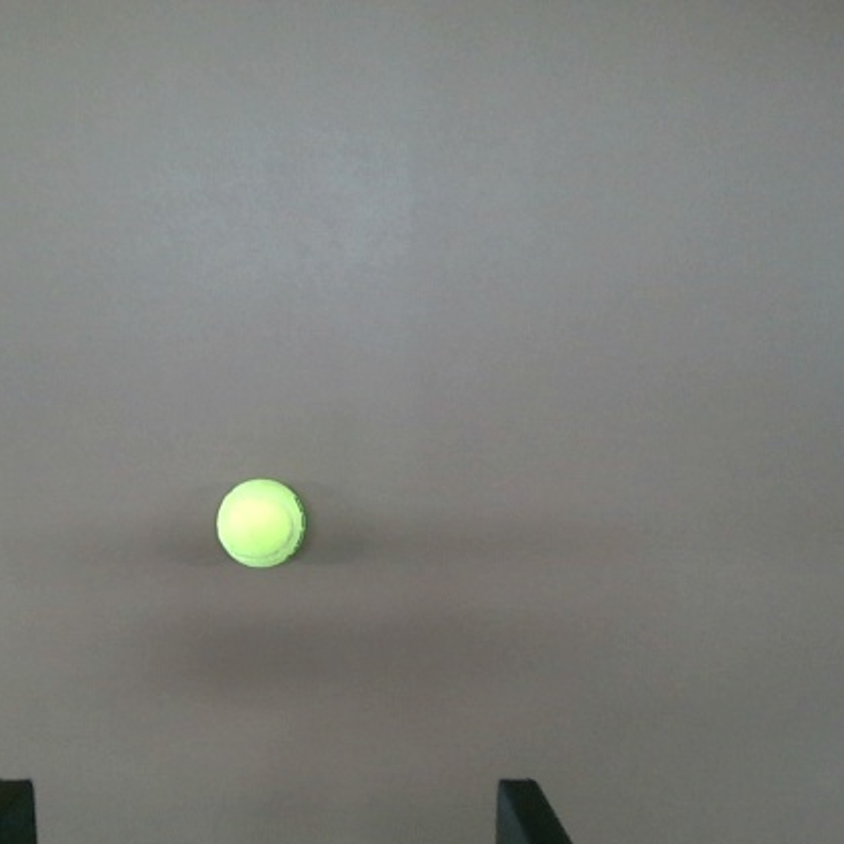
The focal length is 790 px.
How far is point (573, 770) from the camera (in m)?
0.654
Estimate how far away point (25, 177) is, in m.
0.578
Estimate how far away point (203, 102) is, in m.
0.566
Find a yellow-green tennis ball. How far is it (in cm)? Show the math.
Position in the image: (260, 517)
Edge pixels: (217, 524), (304, 524)
Size in pixels = 304 - 217 = 87 px
Real size ≈ 6.5 cm
Depth = focal length × real size / size in pixels = 790 × 6.5 / 87 = 59.0 cm
